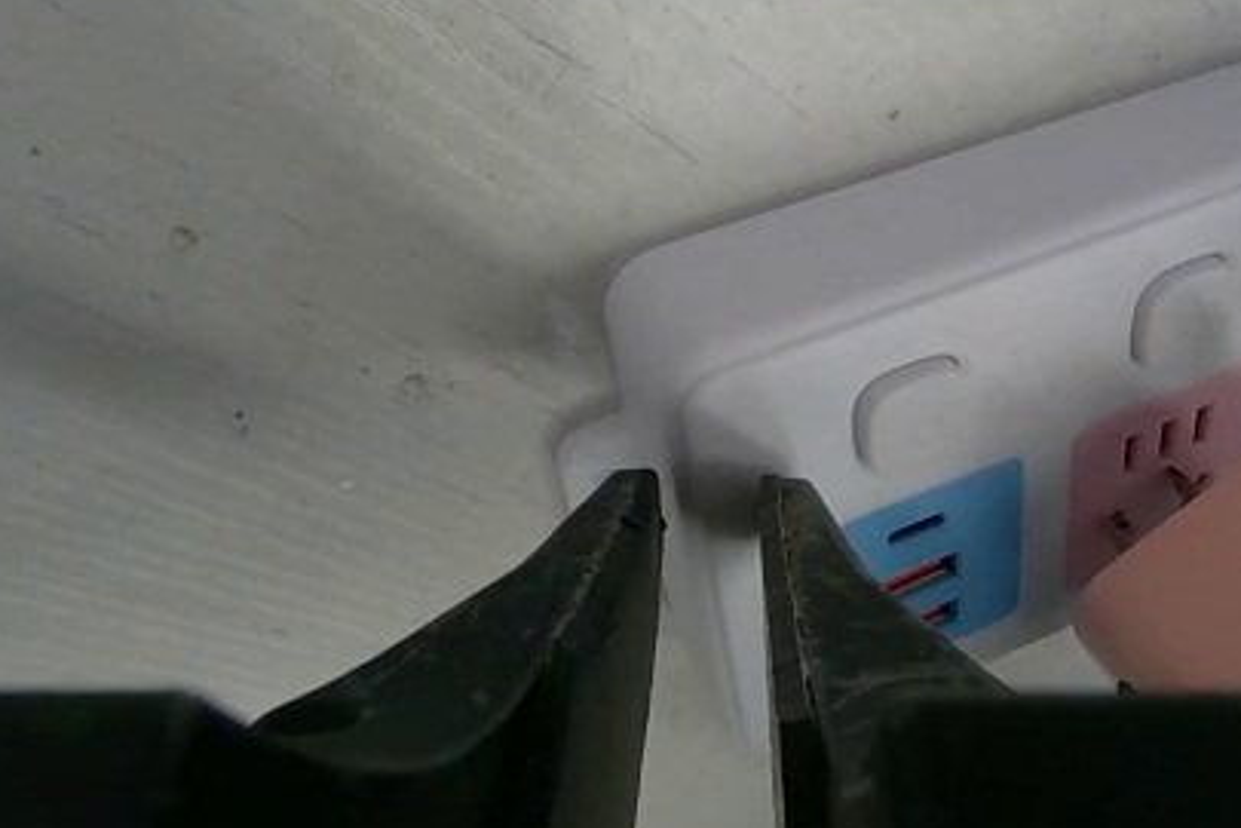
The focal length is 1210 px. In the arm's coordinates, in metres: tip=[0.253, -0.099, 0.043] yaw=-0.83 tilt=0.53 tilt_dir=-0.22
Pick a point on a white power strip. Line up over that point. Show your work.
White power strip: pixel (988, 338)
Going straight down, the gripper lands at: (706, 502)
Gap right in the image ≈ 0.038 m
Gap up in the image ≈ 0.016 m
Image right, in the arm's axes = (cos(yaw), sin(yaw)) = (cos(-0.83), sin(-0.83)) = (0.675, -0.738)
Image up, in the arm's axes = (-sin(yaw), cos(yaw)) = (0.738, 0.675)
Move = gap right × image right + gap up × image up = 0.038 × (0.675, -0.738) + 0.016 × (0.738, 0.675) = (0.037, -0.017) m
Target = tip + move = (0.253, -0.099) + (0.037, -0.017) = (0.290, -0.116) m
Length of the move = √(0.037² + (-0.017)²) = 0.041 m
Already lined up (within 0.02 m)? 0.041 ≥ 0.02, so no
